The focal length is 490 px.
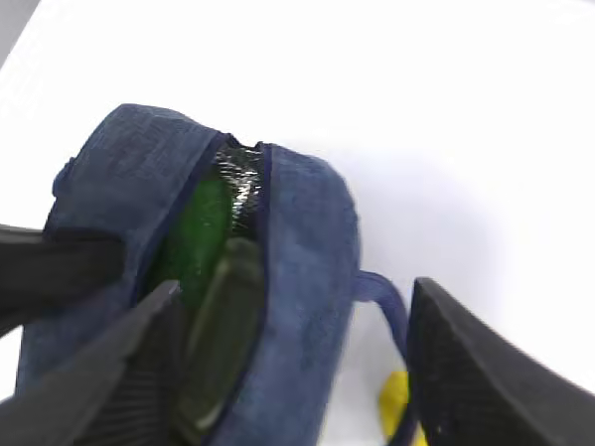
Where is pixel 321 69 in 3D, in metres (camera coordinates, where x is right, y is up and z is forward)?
(0.020, 0.129, 0.404)

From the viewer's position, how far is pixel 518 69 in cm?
31.3

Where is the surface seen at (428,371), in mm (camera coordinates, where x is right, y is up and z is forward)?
(27, -31, 103)

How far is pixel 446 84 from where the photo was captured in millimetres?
341

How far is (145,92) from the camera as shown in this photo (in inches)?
21.37

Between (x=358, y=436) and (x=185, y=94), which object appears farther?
(x=185, y=94)

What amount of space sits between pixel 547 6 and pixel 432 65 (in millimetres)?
77

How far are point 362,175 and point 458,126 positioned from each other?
7.9cm

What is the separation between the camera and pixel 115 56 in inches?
23.01

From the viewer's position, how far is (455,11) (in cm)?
34.0

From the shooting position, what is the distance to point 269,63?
17.26 inches

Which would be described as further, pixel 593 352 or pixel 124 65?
pixel 124 65

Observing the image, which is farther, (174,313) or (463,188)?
(463,188)

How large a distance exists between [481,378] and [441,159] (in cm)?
27.9

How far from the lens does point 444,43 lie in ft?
1.125

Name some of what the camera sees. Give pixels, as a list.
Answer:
- lunch box [223, 333]
- cucumber [199, 228]

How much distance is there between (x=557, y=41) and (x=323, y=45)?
178 mm

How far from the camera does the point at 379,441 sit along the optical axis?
13.81 inches
